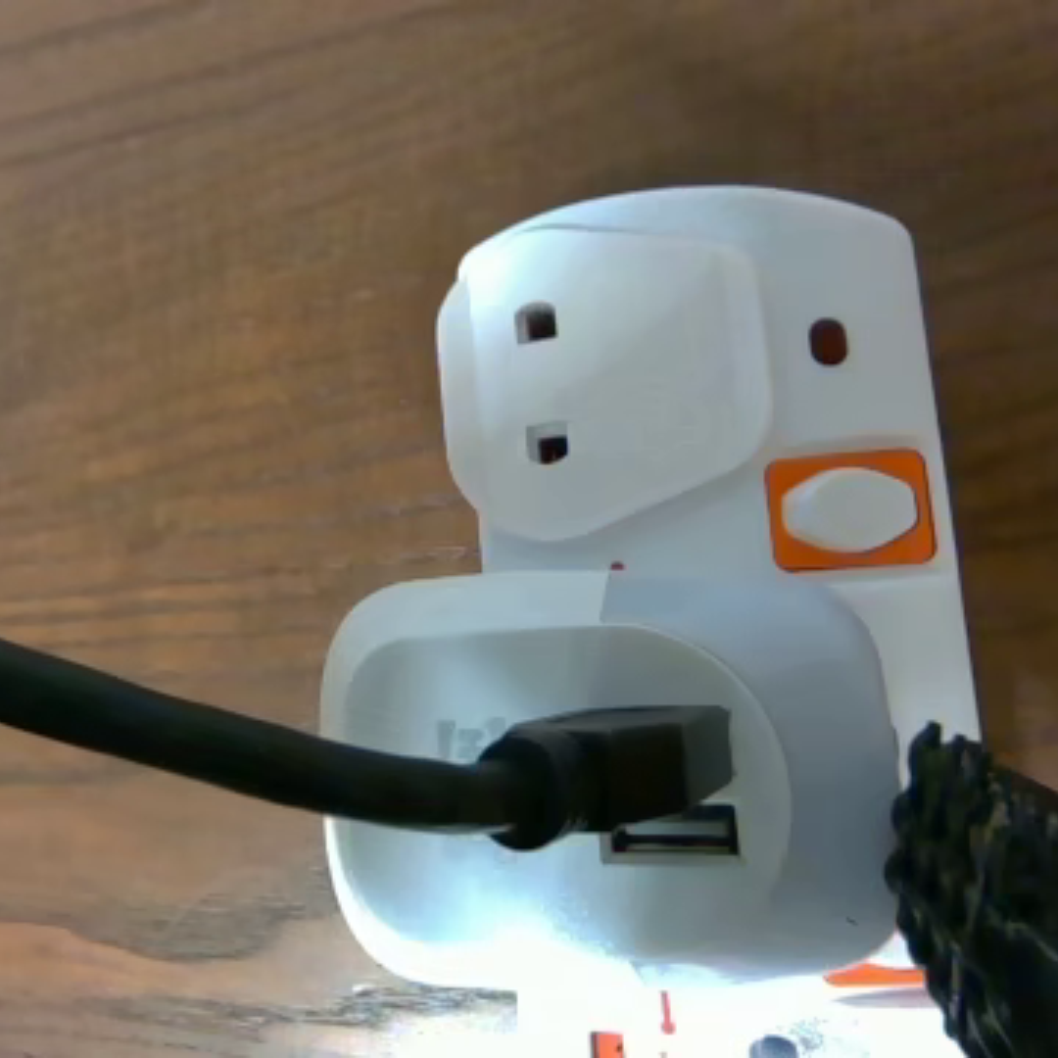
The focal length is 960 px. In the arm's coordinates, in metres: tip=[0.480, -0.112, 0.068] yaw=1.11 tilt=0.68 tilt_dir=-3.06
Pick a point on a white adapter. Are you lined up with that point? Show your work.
White adapter: at (689, 395)
Going straight down, the gripper lands at: (450, 843)
Error right in the image ≈ 0.026 m
Error up in the image ≈ 0.059 m
Image right, in the arm's axes = (cos(yaw), sin(yaw)) = (cos(1.11), sin(1.11)) = (0.445, 0.896)
Image up, in the arm's axes = (-sin(yaw), cos(yaw)) = (-0.896, 0.445)
Move = error right × image right + error up × image up = 0.026 × (0.445, 0.896) + 0.059 × (-0.896, 0.445) = (-0.041, 0.050) m
Target = tip + move = (0.480, -0.112) + (-0.041, 0.050) = (0.439, -0.062) m
Length of the move = √((-0.041)² + 0.050²) = 0.065 m
Lined up (within 0.02 m)? 0.065 ≥ 0.02, so no
